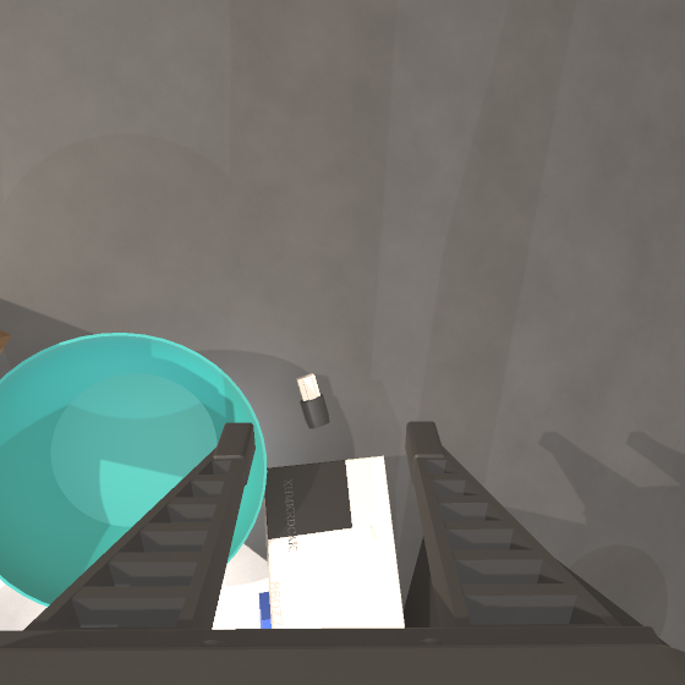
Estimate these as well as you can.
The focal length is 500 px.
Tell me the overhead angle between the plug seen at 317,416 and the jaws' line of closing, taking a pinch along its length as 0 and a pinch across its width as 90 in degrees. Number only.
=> 74
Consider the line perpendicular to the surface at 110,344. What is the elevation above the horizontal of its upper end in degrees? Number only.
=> 24
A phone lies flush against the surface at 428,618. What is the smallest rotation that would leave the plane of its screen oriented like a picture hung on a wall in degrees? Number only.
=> 0
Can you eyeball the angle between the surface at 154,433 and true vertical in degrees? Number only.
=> 90
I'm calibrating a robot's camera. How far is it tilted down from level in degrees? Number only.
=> 76
